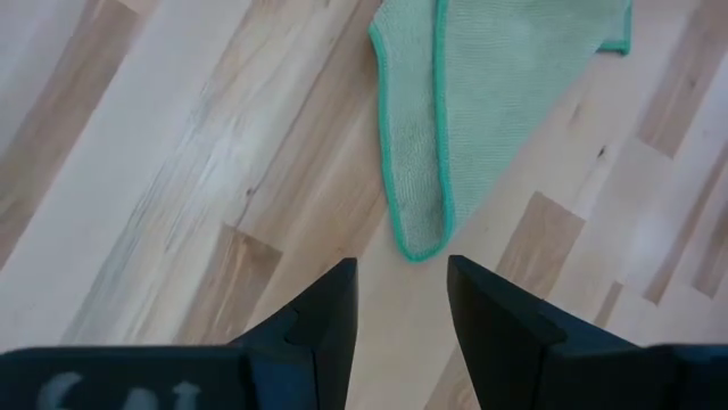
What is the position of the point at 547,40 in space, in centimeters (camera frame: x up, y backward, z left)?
(11.6, -25.2, -12.4)

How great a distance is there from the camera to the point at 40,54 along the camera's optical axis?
200 millimetres

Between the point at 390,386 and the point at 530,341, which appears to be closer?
the point at 530,341

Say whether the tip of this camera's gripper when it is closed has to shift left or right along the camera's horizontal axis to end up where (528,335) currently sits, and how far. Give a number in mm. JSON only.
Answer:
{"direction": "right", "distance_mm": 17}

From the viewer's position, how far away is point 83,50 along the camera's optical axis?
203 millimetres

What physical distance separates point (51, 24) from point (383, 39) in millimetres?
186

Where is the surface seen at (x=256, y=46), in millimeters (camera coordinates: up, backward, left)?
(97, -219, 66)

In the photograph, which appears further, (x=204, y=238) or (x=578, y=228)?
(x=578, y=228)

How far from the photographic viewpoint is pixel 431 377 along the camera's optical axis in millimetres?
245

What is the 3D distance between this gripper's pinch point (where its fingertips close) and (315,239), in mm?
127

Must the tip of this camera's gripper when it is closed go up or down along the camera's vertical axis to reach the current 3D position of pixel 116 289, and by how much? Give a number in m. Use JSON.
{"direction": "down", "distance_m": 0.027}

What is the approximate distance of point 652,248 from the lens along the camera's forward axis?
27.2 cm

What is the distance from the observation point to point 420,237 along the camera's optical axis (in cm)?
24.1

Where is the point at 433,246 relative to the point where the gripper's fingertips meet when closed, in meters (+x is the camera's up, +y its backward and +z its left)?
(-0.006, -0.132, -0.034)

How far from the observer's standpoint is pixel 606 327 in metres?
0.27

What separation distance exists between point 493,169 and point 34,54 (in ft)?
0.91

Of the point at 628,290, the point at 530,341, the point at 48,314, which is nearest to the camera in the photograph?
the point at 530,341

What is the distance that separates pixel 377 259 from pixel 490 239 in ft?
0.26

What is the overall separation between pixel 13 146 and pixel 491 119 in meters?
0.28

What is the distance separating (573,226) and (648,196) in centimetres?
6.6

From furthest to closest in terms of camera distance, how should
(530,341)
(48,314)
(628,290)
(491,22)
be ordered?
(628,290), (491,22), (48,314), (530,341)

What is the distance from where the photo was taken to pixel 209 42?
21.5 centimetres

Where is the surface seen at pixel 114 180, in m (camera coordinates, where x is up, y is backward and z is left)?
(0.016, -0.208, 0.144)

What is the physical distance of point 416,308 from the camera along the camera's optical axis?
24.2 centimetres

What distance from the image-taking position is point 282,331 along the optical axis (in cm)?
6.2

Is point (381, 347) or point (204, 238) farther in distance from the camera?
point (381, 347)

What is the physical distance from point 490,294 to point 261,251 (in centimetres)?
17.1
